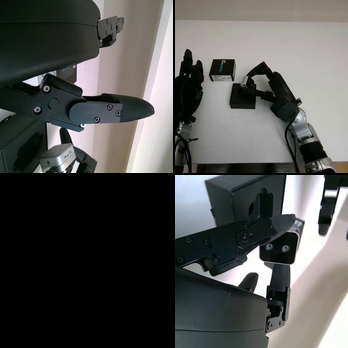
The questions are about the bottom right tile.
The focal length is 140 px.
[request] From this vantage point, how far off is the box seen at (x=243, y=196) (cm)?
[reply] Roughly 13.5 cm.
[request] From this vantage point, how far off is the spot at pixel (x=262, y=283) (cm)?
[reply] Roughly 36.9 cm.
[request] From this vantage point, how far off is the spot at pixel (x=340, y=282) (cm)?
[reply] Roughly 82.4 cm.
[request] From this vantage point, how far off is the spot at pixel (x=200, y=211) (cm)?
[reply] Roughly 14.4 cm.
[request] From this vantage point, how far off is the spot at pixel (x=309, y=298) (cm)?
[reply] Roughly 75.6 cm.
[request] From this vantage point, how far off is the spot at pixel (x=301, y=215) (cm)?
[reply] Roughly 35.6 cm.
